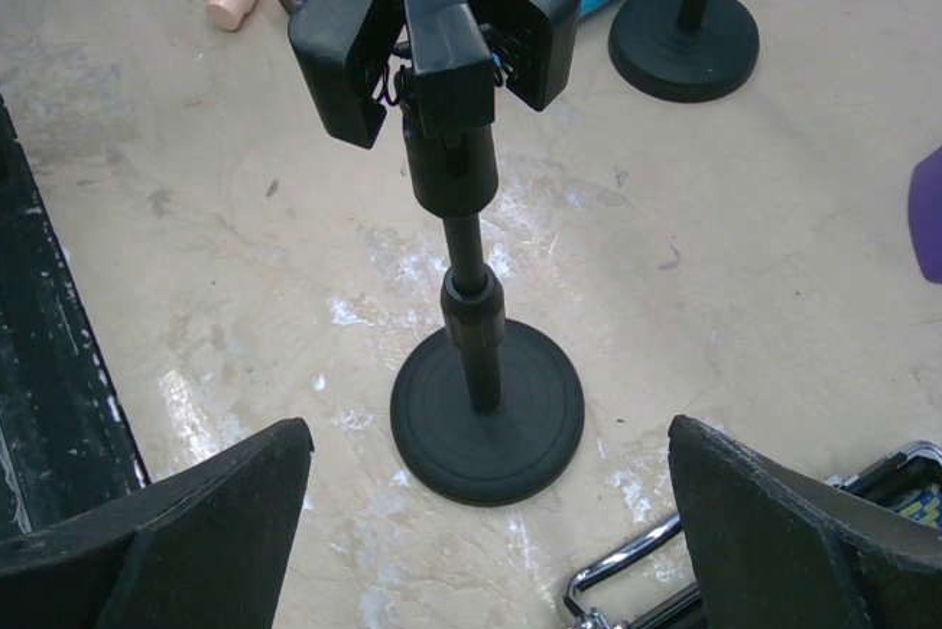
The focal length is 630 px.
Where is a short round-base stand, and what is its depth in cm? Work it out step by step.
Position in the image: (682, 42)
Endpoints: (610, 51), (757, 51)
Span in the image = 757 - 610 = 147 px
True span ≈ 10.5 cm
Distance = focal length * true span / span in the image = 630 * 10.5 / 147 = 45.0 cm
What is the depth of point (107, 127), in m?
0.46
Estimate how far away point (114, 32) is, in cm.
49.4
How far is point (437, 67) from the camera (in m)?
0.11
